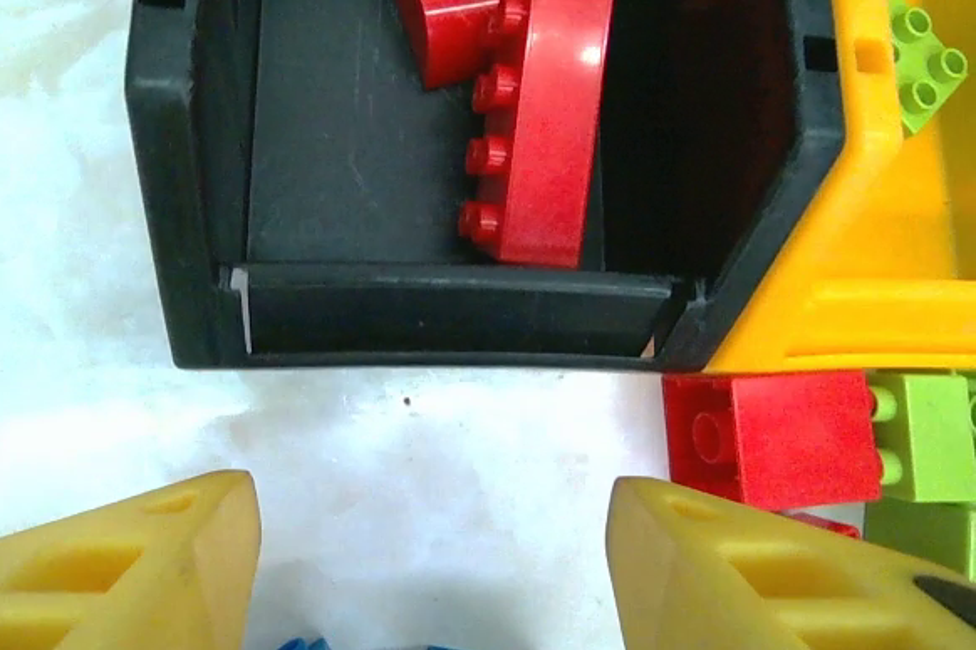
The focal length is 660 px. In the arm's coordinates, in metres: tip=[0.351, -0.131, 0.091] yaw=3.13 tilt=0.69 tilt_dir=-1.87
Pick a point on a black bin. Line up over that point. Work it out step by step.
Black bin: at (180, 196)
Going straight down, the gripper lands at: (364, 460)
Gap right in the picture ~ -0.040 m
Gap up in the picture ~ 0.048 m
Picture right, in the arm's axes = (cos(yaw), sin(yaw)) = (cos(3.13), sin(3.13)) = (-1.000, 0.012)
Picture up, in the arm's axes = (-sin(yaw), cos(yaw)) = (-0.012, -1.000)
Move = gap right * picture right + gap up * picture up = -0.040 * (-1.000, 0.012) + 0.048 * (-0.012, -1.000) = (0.039, -0.048) m
New position = tip + move = (0.351, -0.131) + (0.039, -0.048) = (0.390, -0.179) m
Distance to move = sqrt(0.039**2 + (-0.048)**2) = 0.062 m
Already lined up (within 0.02 m)? 0.062 >= 0.02, so no
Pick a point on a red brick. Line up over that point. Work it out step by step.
Red brick: at (767, 438)
Going straight down, the gripper lands at: (364, 460)
Gap right in the picture ~ 0.092 m
Gap up in the picture ~ 0.006 m
Picture right, in the arm's axes = (cos(yaw), sin(yaw)) = (cos(3.13), sin(3.13)) = (-1.000, 0.012)
Picture up, in the arm's axes = (-sin(yaw), cos(yaw)) = (-0.012, -1.000)
Move = gap right * picture right + gap up * picture up = 0.092 * (-1.000, 0.012) + 0.006 * (-0.012, -1.000) = (-0.092, -0.005) m
New position = tip + move = (0.351, -0.131) + (-0.092, -0.005) = (0.259, -0.136) m
Distance to move = sqrt((-0.092)**2 + (-0.005)**2) = 0.092 m
Already lined up (within 0.02 m)? 0.092 >= 0.02, so no
